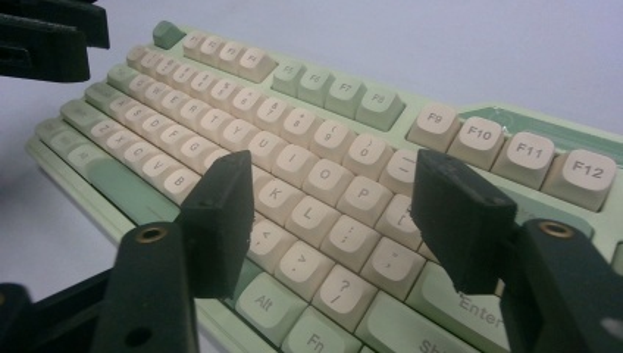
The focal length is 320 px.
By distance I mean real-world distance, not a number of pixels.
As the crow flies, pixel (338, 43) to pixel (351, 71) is 4 cm.
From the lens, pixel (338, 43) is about 25 cm away.
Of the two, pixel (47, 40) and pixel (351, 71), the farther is pixel (351, 71).
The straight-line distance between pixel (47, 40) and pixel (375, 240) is 16 cm.
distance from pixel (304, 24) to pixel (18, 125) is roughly 25 cm
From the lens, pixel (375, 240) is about 12 cm away.
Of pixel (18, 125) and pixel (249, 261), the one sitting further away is pixel (18, 125).
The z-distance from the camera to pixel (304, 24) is 28 cm.
